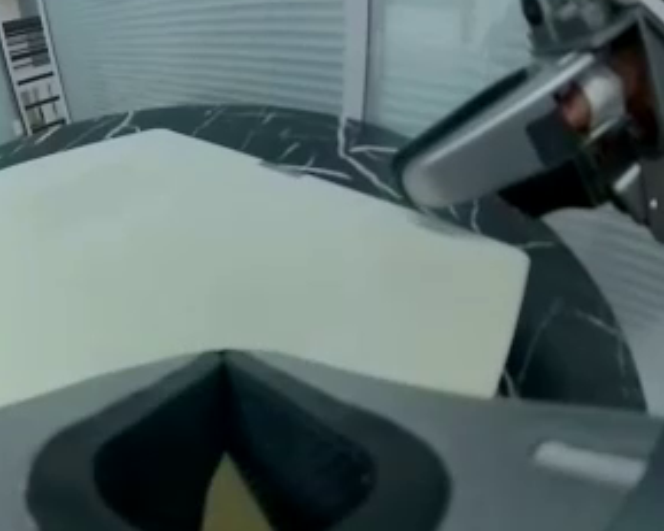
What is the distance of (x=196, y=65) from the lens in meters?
0.592

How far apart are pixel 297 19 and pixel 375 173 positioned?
30.7cm

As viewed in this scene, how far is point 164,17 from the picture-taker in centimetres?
54.0

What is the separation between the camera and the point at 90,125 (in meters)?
0.450

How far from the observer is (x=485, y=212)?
0.330 metres

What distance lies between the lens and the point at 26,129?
4.464 ft

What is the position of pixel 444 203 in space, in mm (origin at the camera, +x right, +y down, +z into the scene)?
(55, -28, 174)

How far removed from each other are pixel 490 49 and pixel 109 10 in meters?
0.843

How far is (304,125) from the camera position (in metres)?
0.477

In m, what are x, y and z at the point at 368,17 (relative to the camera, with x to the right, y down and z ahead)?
(0.072, -0.333, 0.418)

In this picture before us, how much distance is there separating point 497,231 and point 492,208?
3.6 centimetres

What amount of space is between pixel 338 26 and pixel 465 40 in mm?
182

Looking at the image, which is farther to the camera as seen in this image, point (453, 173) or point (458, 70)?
point (458, 70)

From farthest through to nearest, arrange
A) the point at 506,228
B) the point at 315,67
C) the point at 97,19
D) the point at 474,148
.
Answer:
the point at 97,19 → the point at 315,67 → the point at 506,228 → the point at 474,148

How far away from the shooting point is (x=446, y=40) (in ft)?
1.346

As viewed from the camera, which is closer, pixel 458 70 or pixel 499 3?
pixel 499 3

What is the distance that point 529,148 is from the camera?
14.4 cm

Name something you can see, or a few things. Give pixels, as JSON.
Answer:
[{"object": "folder", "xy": [198, 263]}]
